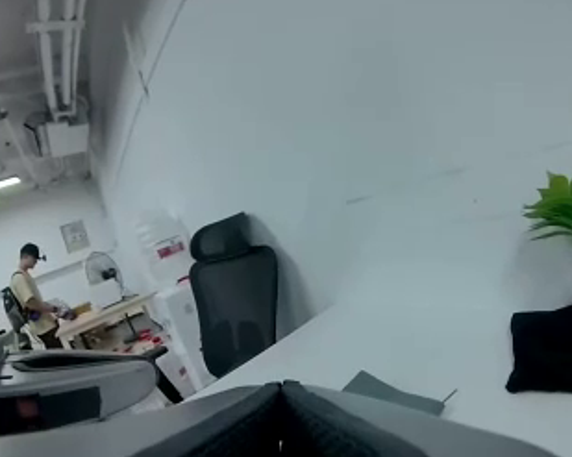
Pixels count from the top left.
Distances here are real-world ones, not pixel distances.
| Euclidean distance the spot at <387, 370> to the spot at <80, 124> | 3805 millimetres. |
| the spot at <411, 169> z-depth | 573 millimetres. |
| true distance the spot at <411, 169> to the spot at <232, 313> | 855 millimetres. |
